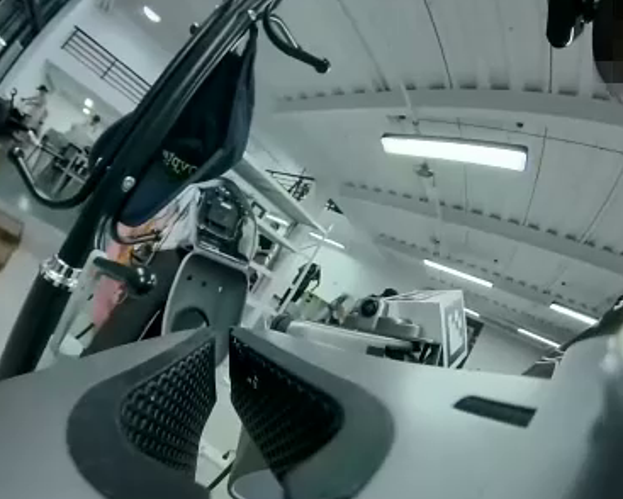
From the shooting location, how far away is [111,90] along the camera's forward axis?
4.26 meters

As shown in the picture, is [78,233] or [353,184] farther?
[353,184]

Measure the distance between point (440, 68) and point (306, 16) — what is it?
1087 mm

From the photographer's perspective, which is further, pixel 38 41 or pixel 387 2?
pixel 38 41

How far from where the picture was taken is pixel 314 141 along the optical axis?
3.42 m

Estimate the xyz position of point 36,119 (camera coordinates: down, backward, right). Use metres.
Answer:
(-2.643, -2.886, -5.704)

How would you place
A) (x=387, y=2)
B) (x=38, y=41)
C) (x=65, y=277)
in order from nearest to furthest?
(x=65, y=277) → (x=387, y=2) → (x=38, y=41)

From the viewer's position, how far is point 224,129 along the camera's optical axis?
25.1 cm

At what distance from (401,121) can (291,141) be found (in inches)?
58.47

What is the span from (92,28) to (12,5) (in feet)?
9.69

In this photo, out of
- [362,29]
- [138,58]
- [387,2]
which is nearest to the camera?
[387,2]

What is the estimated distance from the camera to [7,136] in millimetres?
2287

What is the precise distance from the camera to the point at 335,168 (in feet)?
12.99

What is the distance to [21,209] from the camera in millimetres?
1396

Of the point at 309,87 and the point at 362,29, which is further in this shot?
the point at 309,87

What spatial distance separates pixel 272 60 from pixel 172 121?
2.64 m

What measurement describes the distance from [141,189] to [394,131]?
9.183 feet

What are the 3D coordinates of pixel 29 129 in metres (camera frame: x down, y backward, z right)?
(-2.258, -2.688, -5.509)

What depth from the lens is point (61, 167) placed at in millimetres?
2615

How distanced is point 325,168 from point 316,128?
83.4 centimetres

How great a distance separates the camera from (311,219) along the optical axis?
10.672 ft

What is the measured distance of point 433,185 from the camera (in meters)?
2.65

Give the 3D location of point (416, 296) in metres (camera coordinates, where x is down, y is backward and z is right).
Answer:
(0.049, -0.278, 0.109)
